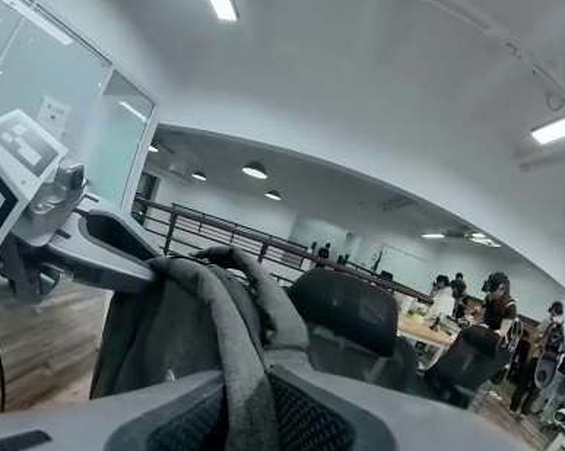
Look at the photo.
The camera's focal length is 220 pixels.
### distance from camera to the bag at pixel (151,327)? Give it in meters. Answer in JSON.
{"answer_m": 0.13}

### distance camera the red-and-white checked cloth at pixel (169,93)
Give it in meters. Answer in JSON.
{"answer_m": null}

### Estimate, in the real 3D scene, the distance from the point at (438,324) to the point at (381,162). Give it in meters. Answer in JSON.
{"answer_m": 1.98}

